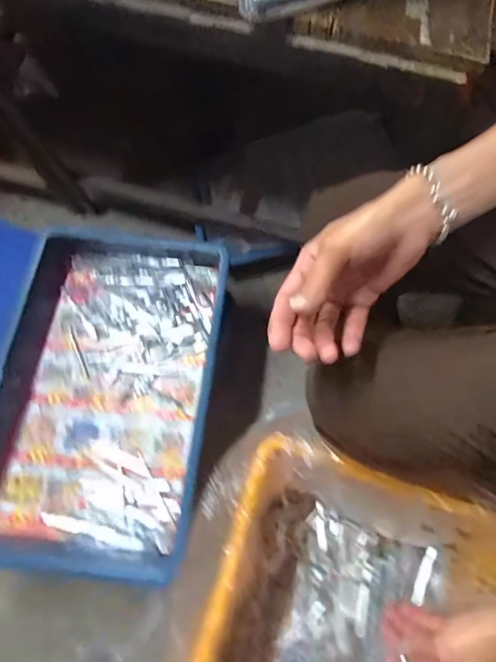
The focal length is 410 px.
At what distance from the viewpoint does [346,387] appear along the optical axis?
0.359 meters

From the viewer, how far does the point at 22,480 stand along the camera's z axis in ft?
2.043

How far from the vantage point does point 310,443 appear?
0.481 metres

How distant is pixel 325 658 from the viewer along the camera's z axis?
608mm

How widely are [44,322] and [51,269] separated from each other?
9.1 cm

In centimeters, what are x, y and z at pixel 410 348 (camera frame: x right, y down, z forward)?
(14.8, 1.2, 36.8)

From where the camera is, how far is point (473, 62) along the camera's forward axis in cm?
29.2

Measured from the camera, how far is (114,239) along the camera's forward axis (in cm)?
61.2

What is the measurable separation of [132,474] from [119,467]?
0.021 m

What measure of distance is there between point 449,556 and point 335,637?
194 mm

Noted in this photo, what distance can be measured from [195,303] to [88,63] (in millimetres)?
352

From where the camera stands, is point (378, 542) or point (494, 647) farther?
point (378, 542)

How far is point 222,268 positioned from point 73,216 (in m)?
0.396

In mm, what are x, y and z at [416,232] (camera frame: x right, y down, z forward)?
(123, -73, 280)

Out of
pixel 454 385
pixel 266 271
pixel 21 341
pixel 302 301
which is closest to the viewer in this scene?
pixel 302 301

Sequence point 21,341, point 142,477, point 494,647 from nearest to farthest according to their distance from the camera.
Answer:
point 494,647 → point 142,477 → point 21,341

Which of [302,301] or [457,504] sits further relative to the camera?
[457,504]

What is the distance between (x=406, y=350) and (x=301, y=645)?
47.1 centimetres

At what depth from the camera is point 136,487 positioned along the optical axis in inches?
23.83

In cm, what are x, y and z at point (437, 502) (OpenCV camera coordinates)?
(21.4, 18.6, 48.1)

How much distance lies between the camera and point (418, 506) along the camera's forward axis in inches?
25.46

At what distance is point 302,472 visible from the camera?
1.611ft

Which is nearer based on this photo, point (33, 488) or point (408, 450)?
point (408, 450)
